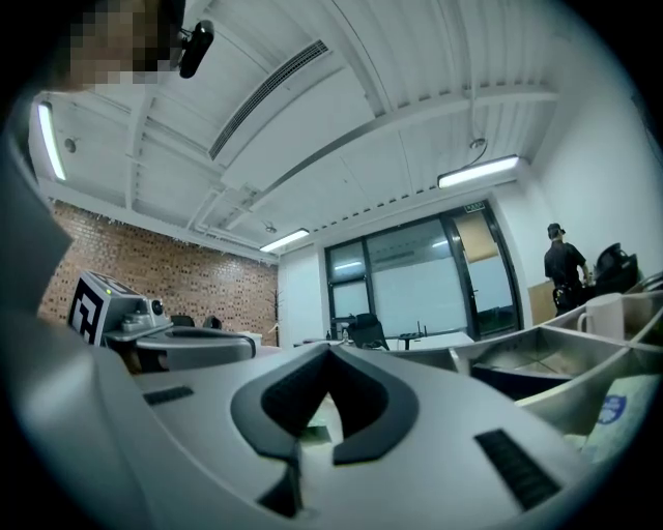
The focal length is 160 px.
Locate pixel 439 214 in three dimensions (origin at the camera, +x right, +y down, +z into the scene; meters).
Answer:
(2.084, -0.943, 2.556)

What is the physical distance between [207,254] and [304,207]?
2.24 meters

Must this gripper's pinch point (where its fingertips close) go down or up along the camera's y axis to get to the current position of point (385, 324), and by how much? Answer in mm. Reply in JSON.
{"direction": "down", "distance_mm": 1070}

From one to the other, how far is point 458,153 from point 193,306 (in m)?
5.04

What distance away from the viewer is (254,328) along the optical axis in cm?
328.9

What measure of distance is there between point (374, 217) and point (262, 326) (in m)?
3.49

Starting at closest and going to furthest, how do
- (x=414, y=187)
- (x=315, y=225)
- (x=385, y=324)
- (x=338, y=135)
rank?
1. (x=338, y=135)
2. (x=414, y=187)
3. (x=385, y=324)
4. (x=315, y=225)

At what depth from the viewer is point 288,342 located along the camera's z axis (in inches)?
137.09

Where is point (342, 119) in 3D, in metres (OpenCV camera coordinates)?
(0.096, -1.166, 0.990)

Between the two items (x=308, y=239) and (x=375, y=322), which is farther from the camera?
(x=308, y=239)

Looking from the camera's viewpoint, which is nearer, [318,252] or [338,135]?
[338,135]

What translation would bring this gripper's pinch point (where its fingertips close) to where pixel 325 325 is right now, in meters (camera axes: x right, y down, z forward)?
(-0.092, 1.252, 3.077)

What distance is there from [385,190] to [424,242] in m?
1.20

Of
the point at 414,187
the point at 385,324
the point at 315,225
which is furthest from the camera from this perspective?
the point at 315,225

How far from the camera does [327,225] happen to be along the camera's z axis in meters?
3.23

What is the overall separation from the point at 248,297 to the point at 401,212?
3716 millimetres

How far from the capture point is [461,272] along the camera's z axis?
2198 mm

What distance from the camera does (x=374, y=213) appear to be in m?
2.78

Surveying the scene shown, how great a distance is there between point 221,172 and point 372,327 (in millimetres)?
2725

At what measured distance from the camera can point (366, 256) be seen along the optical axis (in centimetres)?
313.5

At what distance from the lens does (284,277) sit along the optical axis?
155.08 inches

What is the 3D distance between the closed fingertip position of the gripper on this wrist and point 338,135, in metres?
1.56

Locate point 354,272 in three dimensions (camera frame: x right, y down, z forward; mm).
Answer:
(506, 180, 3217)

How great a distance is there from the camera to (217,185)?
1.58 meters

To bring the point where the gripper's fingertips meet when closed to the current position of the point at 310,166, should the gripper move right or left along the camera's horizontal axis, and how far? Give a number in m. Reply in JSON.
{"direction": "left", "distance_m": 0.222}

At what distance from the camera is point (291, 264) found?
3.89m
